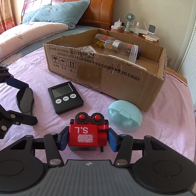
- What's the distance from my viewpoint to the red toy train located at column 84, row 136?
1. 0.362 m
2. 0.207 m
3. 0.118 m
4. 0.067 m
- 3
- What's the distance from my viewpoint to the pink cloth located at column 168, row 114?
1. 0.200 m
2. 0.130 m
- 1
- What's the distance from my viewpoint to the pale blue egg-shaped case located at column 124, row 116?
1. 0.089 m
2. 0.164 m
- 2
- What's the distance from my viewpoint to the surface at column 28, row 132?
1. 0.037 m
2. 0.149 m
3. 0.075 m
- 2
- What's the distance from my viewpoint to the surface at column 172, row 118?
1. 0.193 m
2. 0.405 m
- 1
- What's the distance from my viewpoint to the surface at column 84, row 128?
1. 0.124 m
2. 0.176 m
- 1
